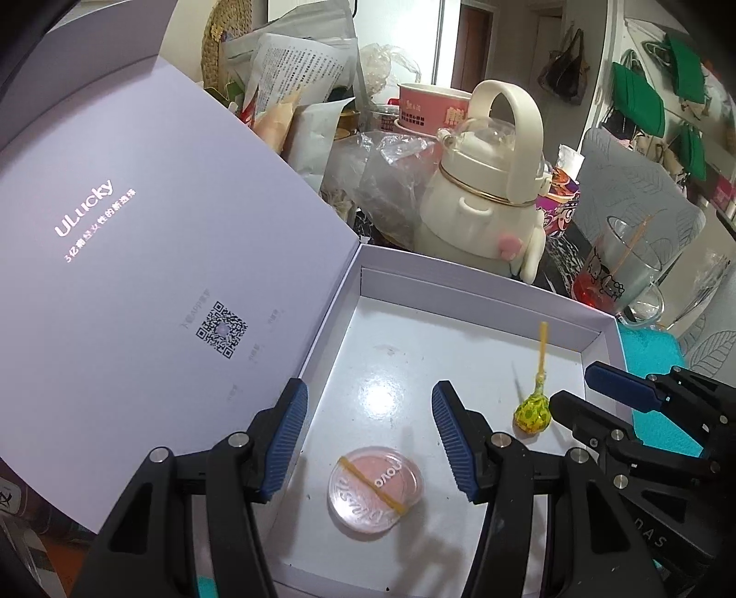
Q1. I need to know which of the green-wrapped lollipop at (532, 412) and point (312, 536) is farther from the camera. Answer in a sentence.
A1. In terms of distance to the camera, between the green-wrapped lollipop at (532, 412) and point (312, 536) the larger belongs to the green-wrapped lollipop at (532, 412).

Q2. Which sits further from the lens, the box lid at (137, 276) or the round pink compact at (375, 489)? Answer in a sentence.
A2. Out of the round pink compact at (375, 489) and the box lid at (137, 276), the one further from the camera is the round pink compact.

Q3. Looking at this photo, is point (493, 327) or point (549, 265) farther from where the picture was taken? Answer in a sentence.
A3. Of point (493, 327) and point (549, 265), the one farther from the camera is point (549, 265).

